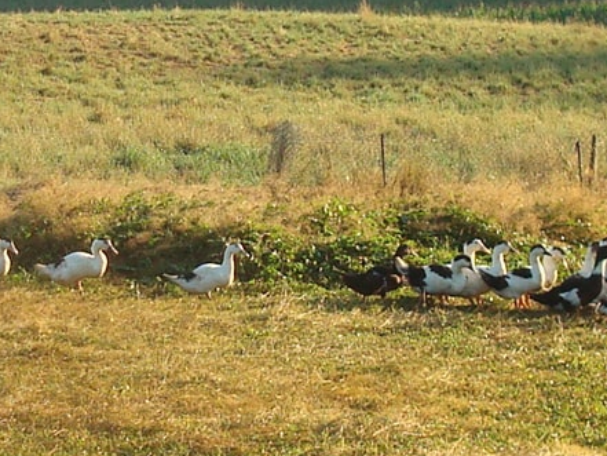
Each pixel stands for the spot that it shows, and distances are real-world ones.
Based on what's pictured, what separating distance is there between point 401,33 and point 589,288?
31985 mm

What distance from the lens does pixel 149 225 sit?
1519cm

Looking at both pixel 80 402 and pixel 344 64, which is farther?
pixel 344 64

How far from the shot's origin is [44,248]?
49.9 feet

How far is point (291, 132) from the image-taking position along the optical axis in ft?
85.5

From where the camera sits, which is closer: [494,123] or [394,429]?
[394,429]

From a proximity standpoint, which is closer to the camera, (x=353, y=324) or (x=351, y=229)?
(x=353, y=324)

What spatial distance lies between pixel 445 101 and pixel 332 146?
31.2 feet

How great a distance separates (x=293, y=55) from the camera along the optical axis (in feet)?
136

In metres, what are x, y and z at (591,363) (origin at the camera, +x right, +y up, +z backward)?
(1.56, -0.74, -10.89)

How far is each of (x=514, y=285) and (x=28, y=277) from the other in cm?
362

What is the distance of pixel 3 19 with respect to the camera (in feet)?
146

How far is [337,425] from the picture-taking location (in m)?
8.99

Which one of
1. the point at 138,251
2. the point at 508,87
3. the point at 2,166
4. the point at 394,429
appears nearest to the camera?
the point at 394,429

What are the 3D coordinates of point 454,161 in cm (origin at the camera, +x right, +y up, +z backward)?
(187, 83, -2450)

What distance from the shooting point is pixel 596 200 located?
681 inches

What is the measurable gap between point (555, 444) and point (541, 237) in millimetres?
7161

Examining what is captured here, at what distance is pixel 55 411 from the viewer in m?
9.12

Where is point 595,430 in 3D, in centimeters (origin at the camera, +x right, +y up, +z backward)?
(132, -92, -907)

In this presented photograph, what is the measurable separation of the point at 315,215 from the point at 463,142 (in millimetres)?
12664

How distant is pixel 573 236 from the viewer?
1631 cm

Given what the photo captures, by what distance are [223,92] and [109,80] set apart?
2751 mm

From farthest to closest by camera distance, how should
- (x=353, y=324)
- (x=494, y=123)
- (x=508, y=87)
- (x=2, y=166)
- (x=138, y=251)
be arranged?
(x=508, y=87) > (x=494, y=123) > (x=2, y=166) > (x=138, y=251) > (x=353, y=324)
